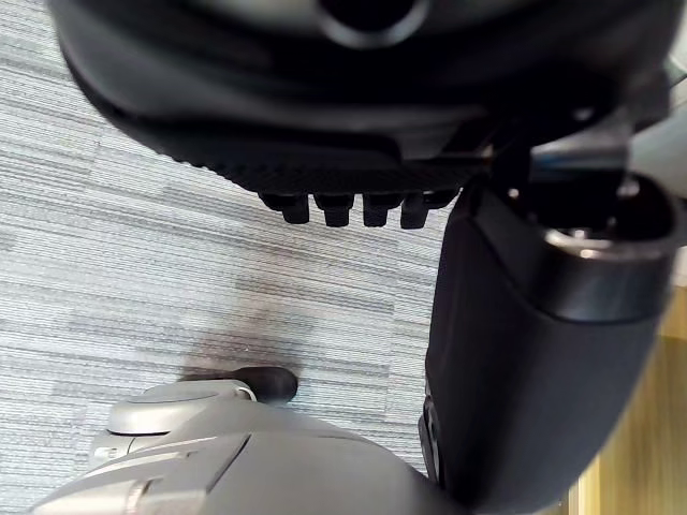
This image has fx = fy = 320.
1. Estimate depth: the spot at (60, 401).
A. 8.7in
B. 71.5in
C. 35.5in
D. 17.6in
D
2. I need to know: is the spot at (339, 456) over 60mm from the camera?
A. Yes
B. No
A
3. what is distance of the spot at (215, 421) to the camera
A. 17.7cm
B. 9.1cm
A
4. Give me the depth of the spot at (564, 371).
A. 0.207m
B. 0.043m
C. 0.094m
B
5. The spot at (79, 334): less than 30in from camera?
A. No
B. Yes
B
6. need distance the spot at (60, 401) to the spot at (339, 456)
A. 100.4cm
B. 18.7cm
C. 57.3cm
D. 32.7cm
C
